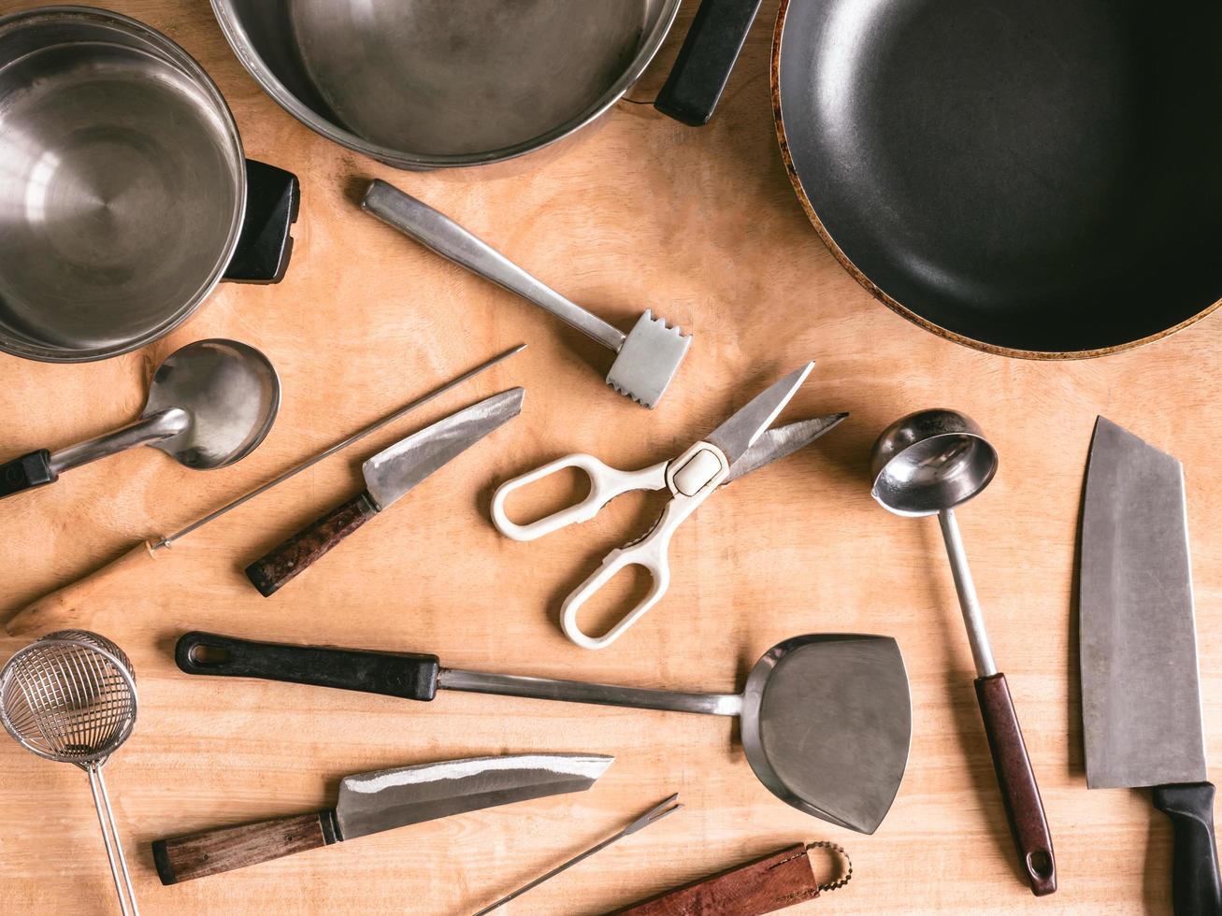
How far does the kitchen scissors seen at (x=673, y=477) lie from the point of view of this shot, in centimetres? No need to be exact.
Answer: 65 centimetres.
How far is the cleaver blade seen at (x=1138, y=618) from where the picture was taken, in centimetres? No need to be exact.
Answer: 68 centimetres.
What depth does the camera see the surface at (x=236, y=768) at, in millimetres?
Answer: 666 millimetres.
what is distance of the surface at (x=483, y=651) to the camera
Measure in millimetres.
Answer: 671 millimetres.
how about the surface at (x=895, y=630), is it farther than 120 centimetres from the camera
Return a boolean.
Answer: False
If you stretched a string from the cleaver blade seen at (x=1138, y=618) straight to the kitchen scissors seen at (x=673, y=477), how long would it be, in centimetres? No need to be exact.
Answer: 28 centimetres.
